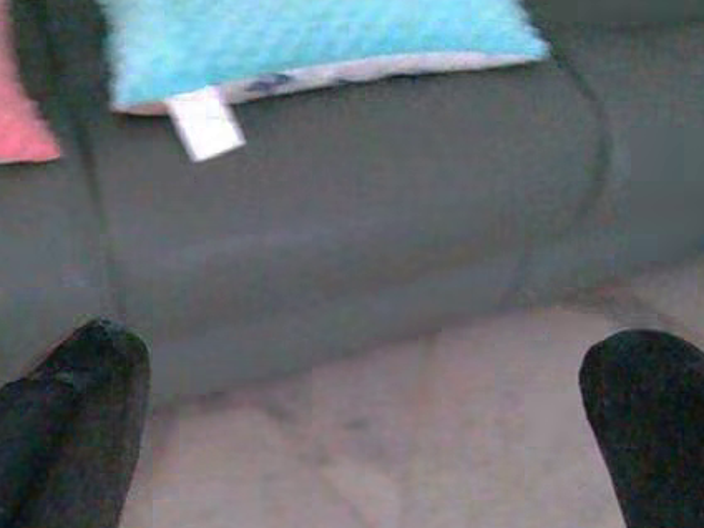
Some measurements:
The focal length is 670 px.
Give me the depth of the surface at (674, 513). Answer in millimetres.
78 mm

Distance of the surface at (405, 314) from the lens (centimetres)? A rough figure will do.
87 cm

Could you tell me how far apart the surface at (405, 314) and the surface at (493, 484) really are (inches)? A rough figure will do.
10 in

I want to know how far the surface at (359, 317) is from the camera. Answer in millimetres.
828 mm

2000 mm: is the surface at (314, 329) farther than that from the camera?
no

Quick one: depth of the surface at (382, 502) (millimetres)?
846 mm

